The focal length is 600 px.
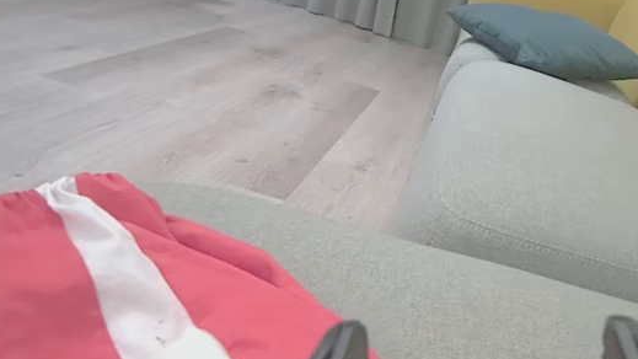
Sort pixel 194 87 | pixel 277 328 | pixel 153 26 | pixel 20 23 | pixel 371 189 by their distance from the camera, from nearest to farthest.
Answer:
pixel 277 328
pixel 371 189
pixel 194 87
pixel 20 23
pixel 153 26

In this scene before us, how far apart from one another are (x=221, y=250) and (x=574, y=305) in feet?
0.835

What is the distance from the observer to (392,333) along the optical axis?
0.336 metres

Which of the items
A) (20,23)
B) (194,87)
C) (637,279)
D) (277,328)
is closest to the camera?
(277,328)

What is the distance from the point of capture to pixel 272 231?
1.475 ft

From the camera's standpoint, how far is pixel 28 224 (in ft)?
1.034

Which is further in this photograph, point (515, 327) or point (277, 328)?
point (515, 327)

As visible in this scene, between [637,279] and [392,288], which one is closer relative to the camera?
[392,288]

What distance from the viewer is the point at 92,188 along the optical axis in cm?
34.8

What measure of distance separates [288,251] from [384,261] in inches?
2.64

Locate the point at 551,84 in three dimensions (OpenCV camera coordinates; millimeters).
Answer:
(548, -237, 1412)

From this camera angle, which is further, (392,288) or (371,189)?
(371,189)

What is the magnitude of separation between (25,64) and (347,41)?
1.758 meters

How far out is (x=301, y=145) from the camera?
1.713 m

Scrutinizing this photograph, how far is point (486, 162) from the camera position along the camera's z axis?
0.755 meters

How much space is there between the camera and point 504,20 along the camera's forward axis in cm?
174.5

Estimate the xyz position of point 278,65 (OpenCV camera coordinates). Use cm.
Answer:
(-13.2, -41.2, 244.2)

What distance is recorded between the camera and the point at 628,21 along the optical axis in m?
2.289

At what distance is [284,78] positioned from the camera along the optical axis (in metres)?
2.292

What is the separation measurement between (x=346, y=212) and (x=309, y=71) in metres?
1.215

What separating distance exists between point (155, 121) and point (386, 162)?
1.918 feet

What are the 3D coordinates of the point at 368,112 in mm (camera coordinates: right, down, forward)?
(172, -226, 2138)

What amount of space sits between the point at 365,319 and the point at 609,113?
1.115 metres
